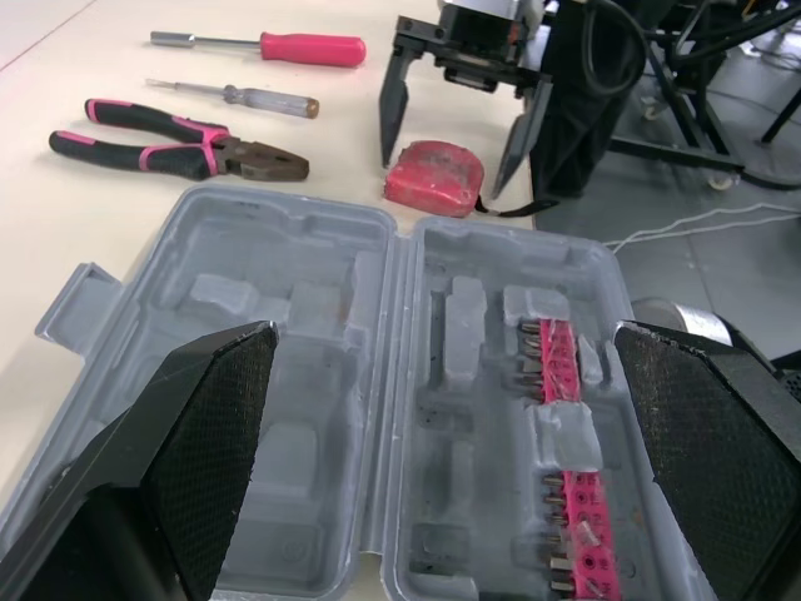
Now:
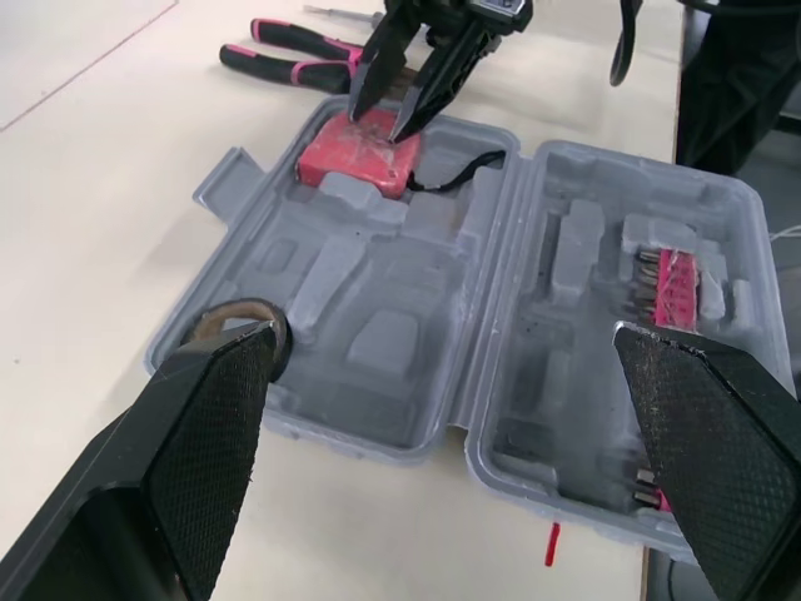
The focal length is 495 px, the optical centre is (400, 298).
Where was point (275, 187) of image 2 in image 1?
[139, 299]
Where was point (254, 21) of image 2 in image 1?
[89, 102]
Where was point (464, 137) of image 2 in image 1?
[339, 219]
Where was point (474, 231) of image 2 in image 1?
[362, 323]
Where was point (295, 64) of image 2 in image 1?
[143, 150]
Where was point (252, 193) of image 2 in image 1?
[111, 311]
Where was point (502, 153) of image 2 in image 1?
[379, 233]
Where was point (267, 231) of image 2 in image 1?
[133, 350]
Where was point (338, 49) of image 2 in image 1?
[190, 129]
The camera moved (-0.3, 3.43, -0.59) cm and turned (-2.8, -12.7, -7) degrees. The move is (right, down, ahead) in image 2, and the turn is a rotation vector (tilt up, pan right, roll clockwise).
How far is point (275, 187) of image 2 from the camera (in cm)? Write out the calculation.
Match in image 1: (139, 299)
Lens distortion: small
Corrected for the turn = (139, 299) rotated by (2.8, 12.7, 7) degrees = (269, 253)
Disparity in y = 253 − 187 = 66 px
Pixels from centre = 253 − 298 = -45 px
Depth = (focal length × move down − pixels from centre × move ahead) ÷ disparity = (495 × 3.43 − (-45) × (-0.59)) ÷ 66 = (1697.85 − 26.55) ÷ 66 = 1671.3 ÷ 66 = 25.3 cm
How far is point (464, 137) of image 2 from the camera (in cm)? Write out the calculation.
Match in image 1: (339, 219)
Lens distortion: small
Corrected for the turn = (339, 219) rotated by (2.8, 12.7, 7) degrees = (461, 194)
Disparity in y = 194 − 137 = 57 px
Pixels from centre = 194 − 298 = -104 px
Depth = (focal length × move down − pixels from centre × move ahead) ÷ disparity = (495 × 3.43 − (-104) × (-0.59)) ÷ 57 = (1697.85 − 61.36) ÷ 57 = 1636.49 ÷ 57 = 28.7 cm
